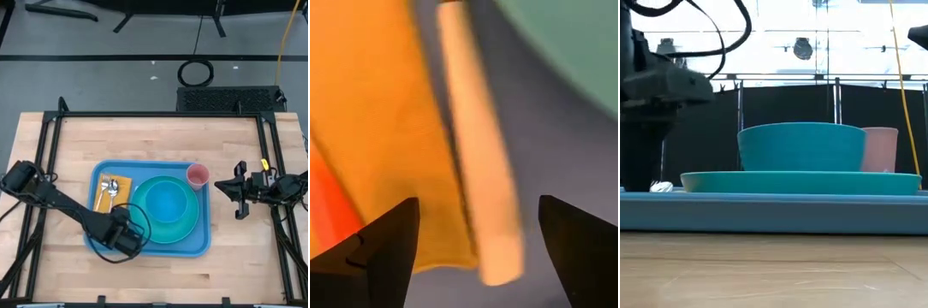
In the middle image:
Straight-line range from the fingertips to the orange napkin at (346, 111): 6.3 cm.
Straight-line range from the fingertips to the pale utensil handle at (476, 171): 1.4 cm.
